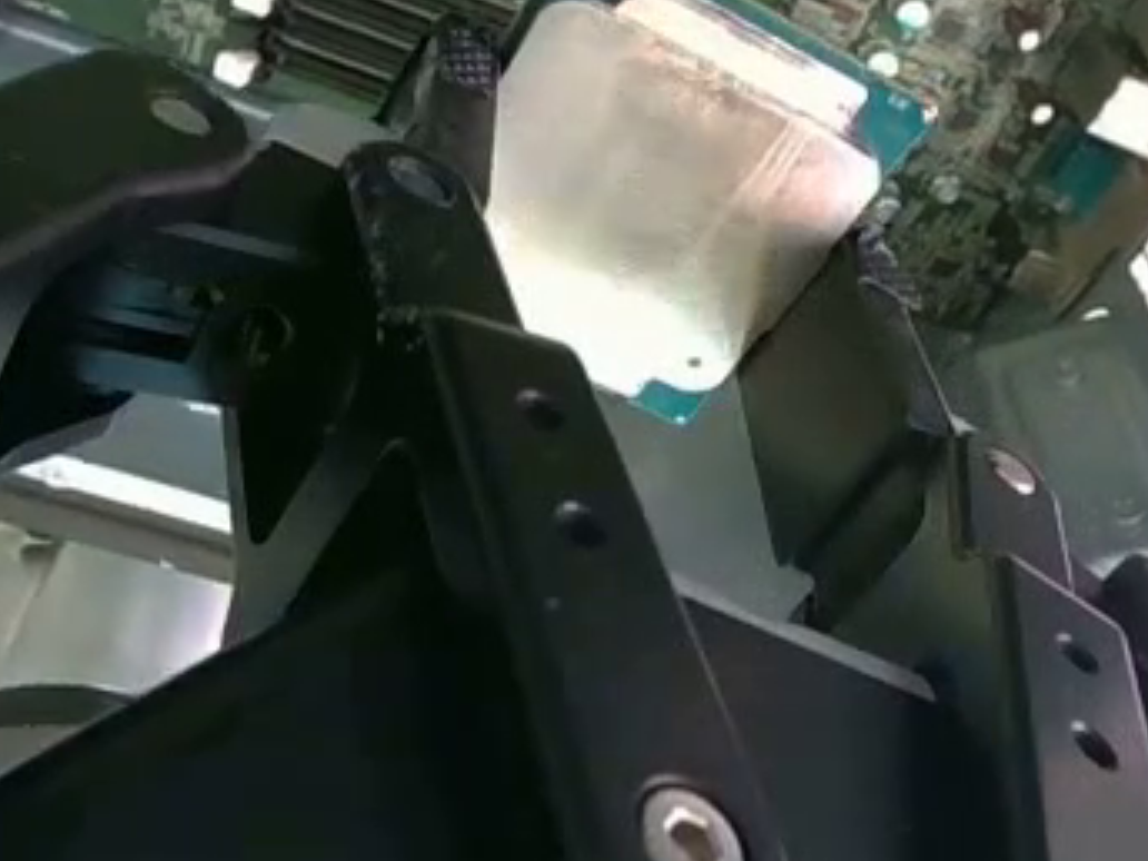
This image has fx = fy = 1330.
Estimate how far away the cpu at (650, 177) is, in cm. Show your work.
Actual size ≈ 4.0 cm
Endpoints: (498, 85), (811, 276)
Size in pixels = √((811 − 498)² + (276 − 85)²) = 367 px
Depth = focal length × actual size / size in pixels = 1330 × 4.0 / 367 = 14.5 cm
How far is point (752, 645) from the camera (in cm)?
8.6
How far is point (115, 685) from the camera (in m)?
0.38
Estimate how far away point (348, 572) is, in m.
0.09
